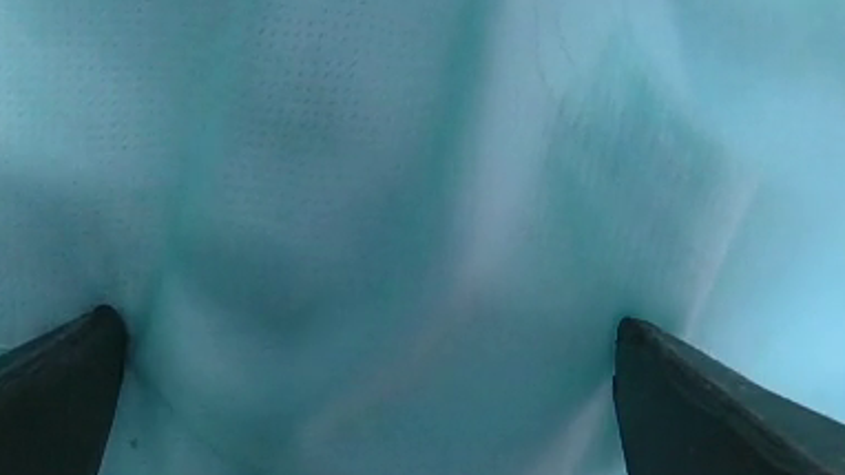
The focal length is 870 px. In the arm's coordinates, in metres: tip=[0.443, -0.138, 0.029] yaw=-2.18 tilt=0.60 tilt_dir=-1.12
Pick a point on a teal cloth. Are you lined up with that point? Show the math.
Teal cloth: at (383, 43)
Spot straight below the gripper: (362, 333)
Offset right in the image: about 0.004 m
Offset up in the image: about 0.049 m
Image right, in the arm's axes = (cos(yaw), sin(yaw)) = (cos(-2.18), sin(-2.18)) = (-0.572, -0.820)
Image up, in the arm's axes = (-sin(yaw), cos(yaw)) = (0.820, -0.572)
Move = offset right * image right + offset up * image up = 0.004 * (-0.572, -0.820) + 0.049 * (0.820, -0.572) = (0.038, -0.031) m
New position = tip + move = (0.443, -0.138) + (0.038, -0.031) = (0.481, -0.169) m
Length of the move = sqrt(0.038^2 + (-0.031)^2) = 0.049 m
Lined up (within 0.02 m)? 0.049 >= 0.02, so no
